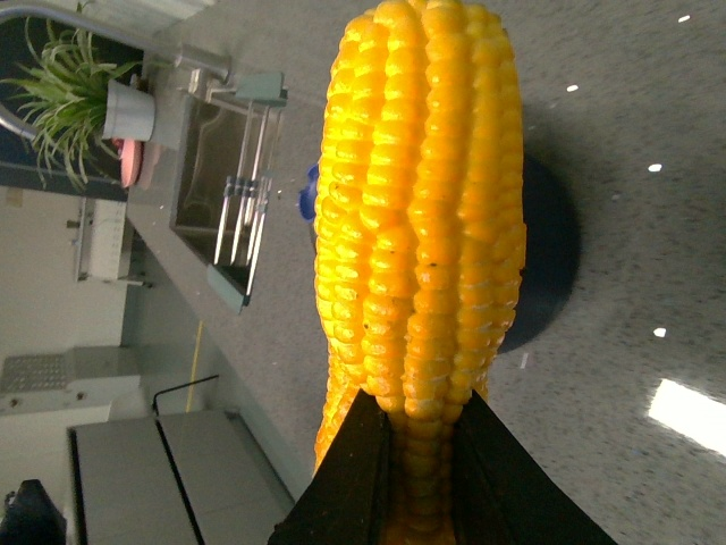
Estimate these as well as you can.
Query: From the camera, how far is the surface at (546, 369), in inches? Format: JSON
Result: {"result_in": 11.8}
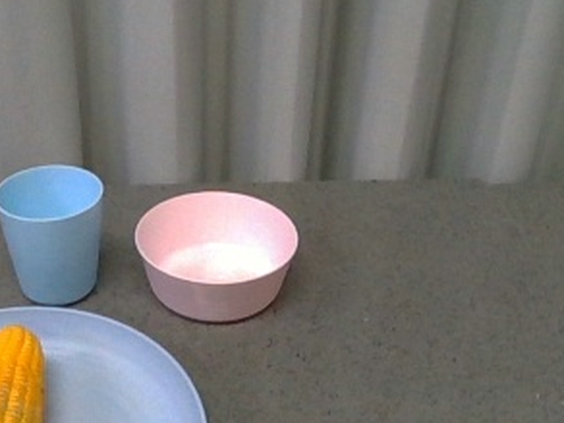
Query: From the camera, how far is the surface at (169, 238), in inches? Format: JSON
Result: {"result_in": 23.5}
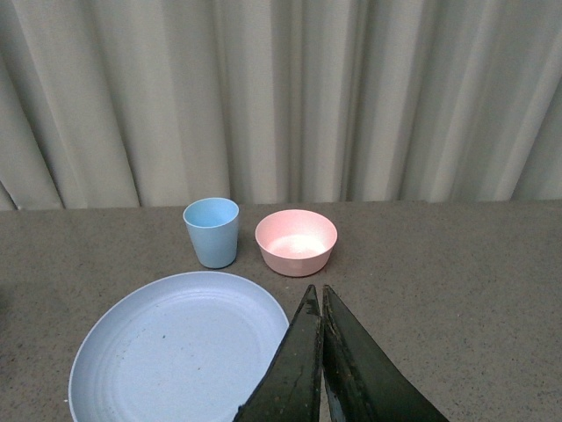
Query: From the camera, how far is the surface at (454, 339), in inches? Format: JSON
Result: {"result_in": 16.0}
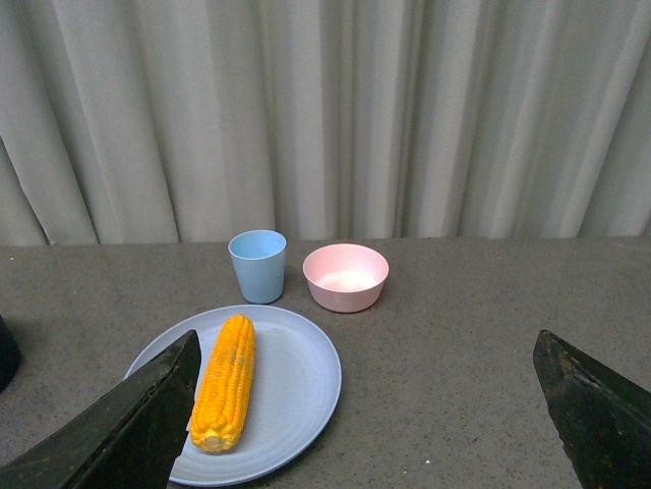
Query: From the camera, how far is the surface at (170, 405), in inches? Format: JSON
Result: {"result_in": 3.2}
